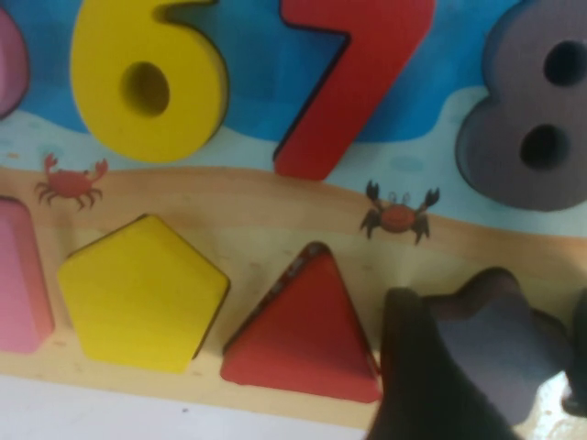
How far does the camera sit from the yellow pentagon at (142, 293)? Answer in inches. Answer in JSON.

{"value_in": 4.8}

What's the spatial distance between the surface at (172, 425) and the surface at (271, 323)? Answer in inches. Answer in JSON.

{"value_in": 1.9}

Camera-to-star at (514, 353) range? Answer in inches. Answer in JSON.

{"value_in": 4.5}

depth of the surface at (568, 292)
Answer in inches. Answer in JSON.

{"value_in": 4.7}

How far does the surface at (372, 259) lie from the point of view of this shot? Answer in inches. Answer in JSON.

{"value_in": 4.8}

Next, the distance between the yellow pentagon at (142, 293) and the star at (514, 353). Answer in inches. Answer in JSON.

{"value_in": 3.1}

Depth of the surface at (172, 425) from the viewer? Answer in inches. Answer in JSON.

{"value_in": 5.8}

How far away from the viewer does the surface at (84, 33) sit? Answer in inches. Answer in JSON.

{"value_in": 4.0}

